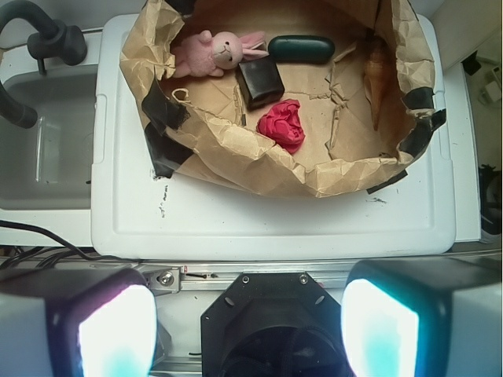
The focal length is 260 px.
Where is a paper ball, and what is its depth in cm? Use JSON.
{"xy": [283, 123], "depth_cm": 25.8}
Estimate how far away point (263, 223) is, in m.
0.285
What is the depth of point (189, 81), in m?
0.297
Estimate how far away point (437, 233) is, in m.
0.283
